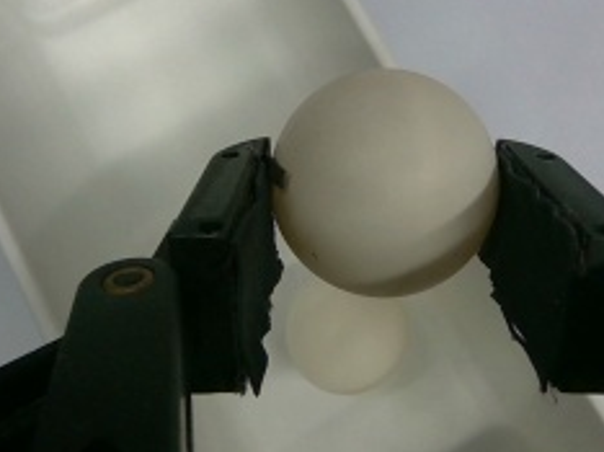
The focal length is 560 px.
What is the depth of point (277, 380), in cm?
20.5
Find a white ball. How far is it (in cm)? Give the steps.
Location: (380, 244)
Edge pixels: (282, 183), (496, 183)
Apparent size = 496 - 282 = 214 px
Physical size ~ 3.7 cm
Distance = focal length * physical size / apparent size = 560 * 3.7 / 214 = 9.7 cm
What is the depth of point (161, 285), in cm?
7.0
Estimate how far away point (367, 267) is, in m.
0.09
